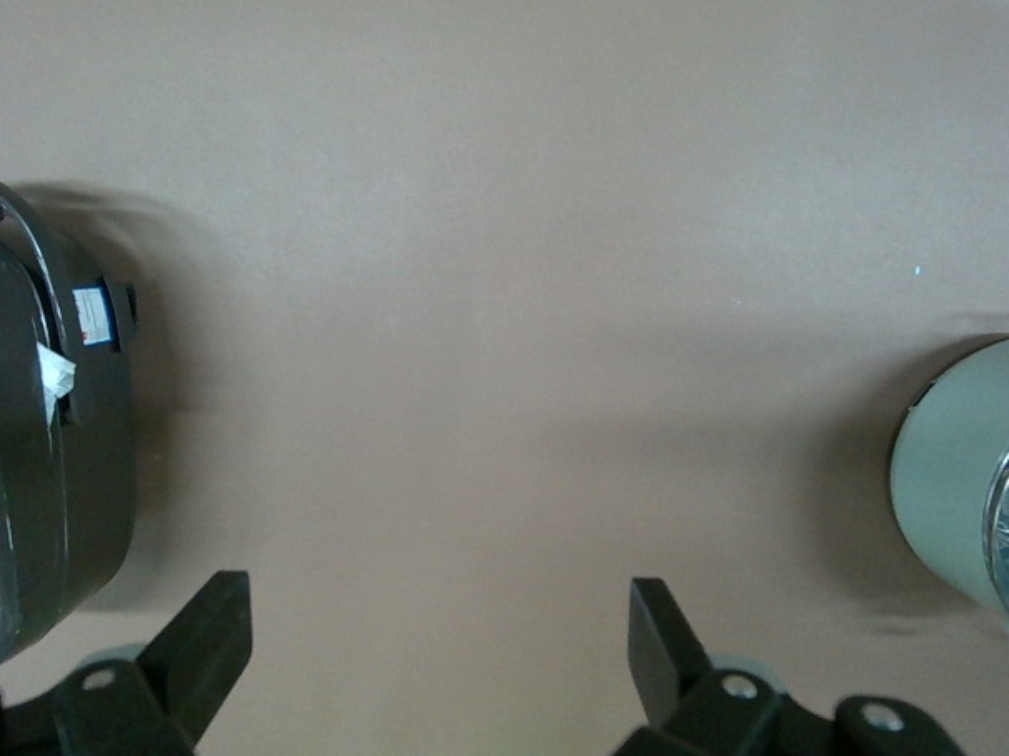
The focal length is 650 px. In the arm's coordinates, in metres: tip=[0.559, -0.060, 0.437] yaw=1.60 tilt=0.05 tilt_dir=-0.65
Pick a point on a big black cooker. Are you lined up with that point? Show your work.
Big black cooker: pixel (10, 445)
Where the gripper would land: (484, 376)
Gap right in the picture: about -0.331 m
Gap up in the picture: about -0.020 m
Picture right, in the arm's axes = (cos(yaw), sin(yaw)) = (cos(1.60), sin(1.60)) = (-0.029, 1.000)
Picture up, in the arm's axes = (-sin(yaw), cos(yaw)) = (-1.000, -0.029)
Move = gap right * picture right + gap up * picture up = -0.331 * (-0.029, 1.000) + (-0.020) * (-1.000, -0.029) = (0.030, -0.330) m
New position = tip + move = (0.559, -0.060) + (0.030, -0.330) = (0.589, -0.390) m
Distance to move = sqrt(0.030^2 + (-0.330)^2) = 0.331 m
Lined up (within 0.02 m)? 0.331 >= 0.02, so no
